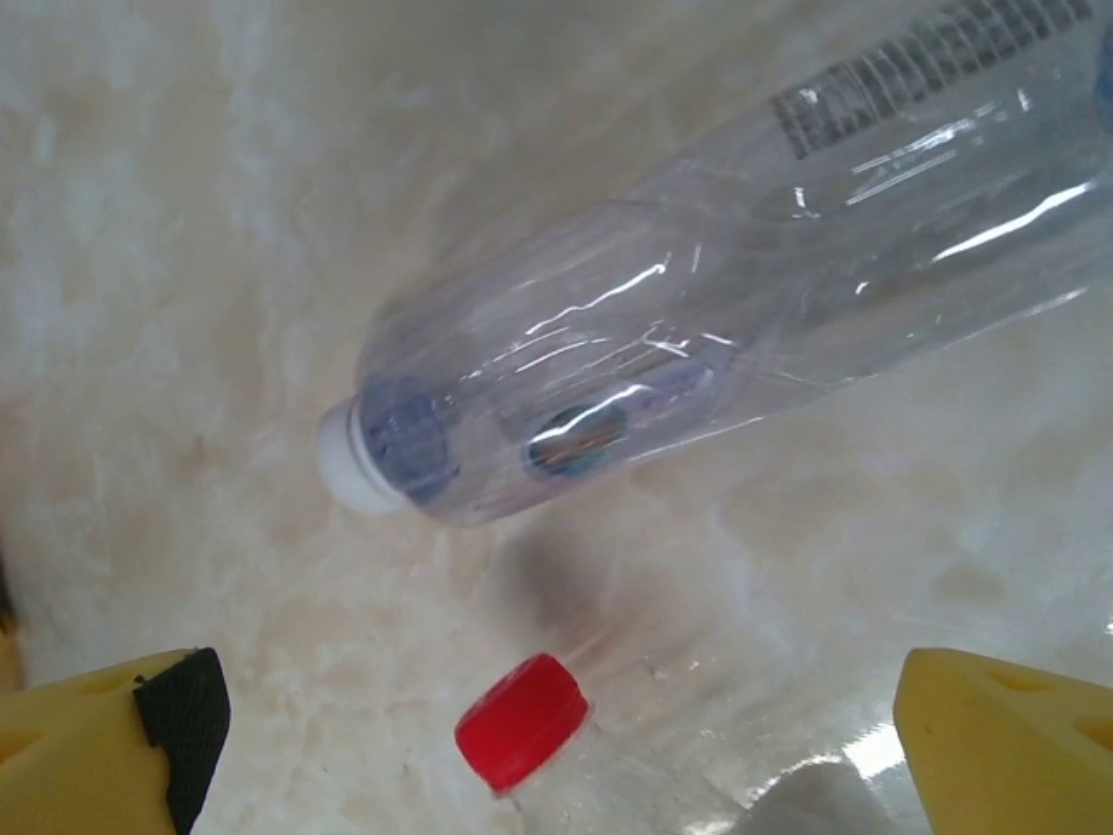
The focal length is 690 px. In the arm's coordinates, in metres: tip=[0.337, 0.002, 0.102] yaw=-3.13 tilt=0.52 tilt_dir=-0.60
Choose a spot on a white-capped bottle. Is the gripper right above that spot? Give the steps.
White-capped bottle: pixel (696, 357)
Going straight down, the gripper lands at: (709, 508)
Error right in the picture ≈ -0.005 m
Error up in the picture ≈ 0.038 m
Picture right, in the arm's axes = (cos(yaw), sin(yaw)) = (cos(-3.13), sin(-3.13)) = (-1.000, -0.012)
Picture up, in the arm's axes = (-sin(yaw), cos(yaw)) = (0.012, -1.000)
Move = error right * picture right + error up * picture up = -0.005 * (-1.000, -0.012) + 0.038 * (0.012, -1.000) = (0.005, -0.038) m
Target = tip + move = (0.337, 0.002) + (0.005, -0.038) = (0.342, -0.036) m
Length of the move = sqrt(0.005^2 + (-0.038)^2) = 0.038 m
Lined up (within 0.02 m)? 0.038 >= 0.02, so no
